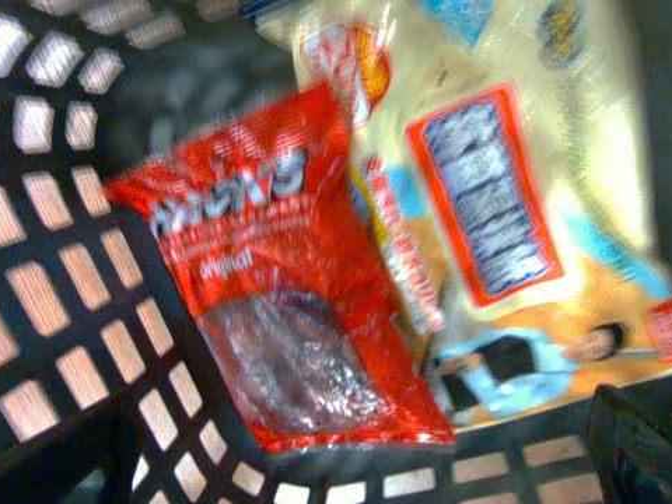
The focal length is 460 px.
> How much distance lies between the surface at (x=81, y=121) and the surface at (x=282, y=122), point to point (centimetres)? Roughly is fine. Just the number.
9
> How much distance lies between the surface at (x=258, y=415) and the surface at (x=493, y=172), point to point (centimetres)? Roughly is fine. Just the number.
16
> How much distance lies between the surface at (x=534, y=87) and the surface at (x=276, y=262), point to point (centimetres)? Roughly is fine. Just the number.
12
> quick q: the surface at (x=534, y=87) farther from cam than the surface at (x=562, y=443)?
no
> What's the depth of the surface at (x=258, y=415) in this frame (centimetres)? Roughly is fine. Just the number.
22
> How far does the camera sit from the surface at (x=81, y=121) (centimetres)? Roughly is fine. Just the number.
19
